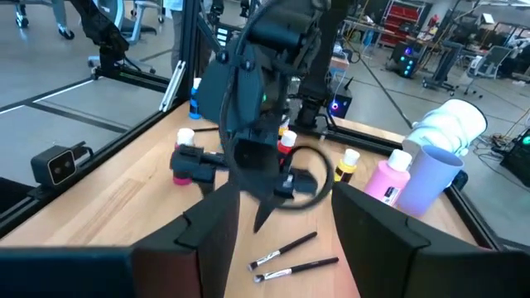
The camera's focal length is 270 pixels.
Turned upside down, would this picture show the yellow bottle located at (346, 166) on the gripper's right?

no

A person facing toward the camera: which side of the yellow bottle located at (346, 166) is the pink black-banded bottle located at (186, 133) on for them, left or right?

right

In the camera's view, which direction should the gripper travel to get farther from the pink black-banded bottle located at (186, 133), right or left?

right

